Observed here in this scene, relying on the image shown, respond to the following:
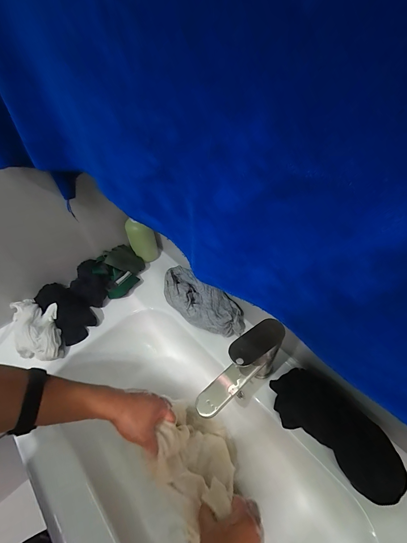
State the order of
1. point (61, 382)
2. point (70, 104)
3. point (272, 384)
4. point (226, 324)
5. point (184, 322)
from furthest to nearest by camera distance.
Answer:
point (184, 322) → point (226, 324) → point (272, 384) → point (61, 382) → point (70, 104)

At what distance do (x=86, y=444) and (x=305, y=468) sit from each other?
43.7 centimetres

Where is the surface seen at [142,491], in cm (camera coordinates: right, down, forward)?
(-11.7, 42.3, 50.0)

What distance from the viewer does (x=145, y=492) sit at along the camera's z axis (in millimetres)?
498

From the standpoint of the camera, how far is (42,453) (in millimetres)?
479

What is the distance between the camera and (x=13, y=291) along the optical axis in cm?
62.7

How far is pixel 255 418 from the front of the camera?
0.554 meters

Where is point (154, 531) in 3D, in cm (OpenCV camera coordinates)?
(-8.8, 46.4, 46.4)

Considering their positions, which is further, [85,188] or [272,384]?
[85,188]

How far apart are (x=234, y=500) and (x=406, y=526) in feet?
0.845

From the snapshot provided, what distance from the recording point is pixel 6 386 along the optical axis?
0.350 meters

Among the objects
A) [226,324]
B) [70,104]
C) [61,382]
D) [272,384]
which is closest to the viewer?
[70,104]

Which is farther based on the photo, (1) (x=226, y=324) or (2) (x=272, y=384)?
(1) (x=226, y=324)

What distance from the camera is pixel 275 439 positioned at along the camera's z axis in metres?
0.528

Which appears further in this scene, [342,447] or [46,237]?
[46,237]

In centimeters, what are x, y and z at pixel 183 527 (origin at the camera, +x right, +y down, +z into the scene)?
(-3.5, 45.1, 45.7)

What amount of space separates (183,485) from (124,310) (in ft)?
1.276

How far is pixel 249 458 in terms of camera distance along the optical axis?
20.87 inches

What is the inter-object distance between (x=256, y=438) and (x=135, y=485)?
255mm

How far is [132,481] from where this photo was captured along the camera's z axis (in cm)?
51.0

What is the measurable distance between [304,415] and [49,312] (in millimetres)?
584

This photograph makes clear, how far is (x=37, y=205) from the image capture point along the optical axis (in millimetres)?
548

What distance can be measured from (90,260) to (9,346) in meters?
0.269
